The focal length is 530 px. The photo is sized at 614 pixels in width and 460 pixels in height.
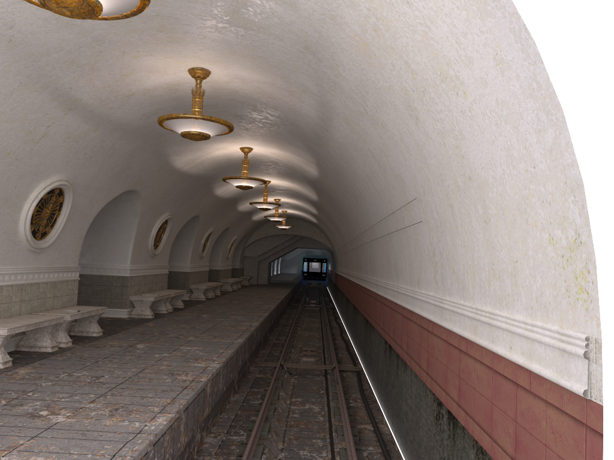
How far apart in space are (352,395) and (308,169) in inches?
205

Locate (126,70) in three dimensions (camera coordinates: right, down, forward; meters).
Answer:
(-2.33, -2.06, 6.87)

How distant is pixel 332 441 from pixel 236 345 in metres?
2.44

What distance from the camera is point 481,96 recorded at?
2.96m

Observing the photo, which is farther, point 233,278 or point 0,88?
point 233,278

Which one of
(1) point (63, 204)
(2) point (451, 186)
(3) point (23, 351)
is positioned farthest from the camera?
(1) point (63, 204)

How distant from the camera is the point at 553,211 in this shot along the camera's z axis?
2.50 m

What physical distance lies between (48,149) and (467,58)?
6.45 m

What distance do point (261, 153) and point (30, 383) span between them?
25.4 ft

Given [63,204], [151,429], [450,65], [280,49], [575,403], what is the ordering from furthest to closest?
[63,204], [280,49], [151,429], [450,65], [575,403]

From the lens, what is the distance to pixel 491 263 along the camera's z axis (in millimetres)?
3460

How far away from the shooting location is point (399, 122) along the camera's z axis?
15.6ft

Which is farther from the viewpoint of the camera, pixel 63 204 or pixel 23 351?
pixel 63 204

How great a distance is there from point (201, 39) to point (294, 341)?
1208cm

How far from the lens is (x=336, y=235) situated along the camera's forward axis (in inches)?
841

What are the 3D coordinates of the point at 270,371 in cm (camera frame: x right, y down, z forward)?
(-84, 322, 1213)

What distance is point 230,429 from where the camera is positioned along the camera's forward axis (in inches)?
308

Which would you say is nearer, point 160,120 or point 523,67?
point 523,67

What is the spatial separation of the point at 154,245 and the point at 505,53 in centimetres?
1279

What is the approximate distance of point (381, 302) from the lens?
9416mm

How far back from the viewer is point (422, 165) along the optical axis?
186 inches

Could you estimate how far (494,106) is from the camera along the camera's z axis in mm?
2839

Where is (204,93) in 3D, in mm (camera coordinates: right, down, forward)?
(-1391, -1853, 7191)
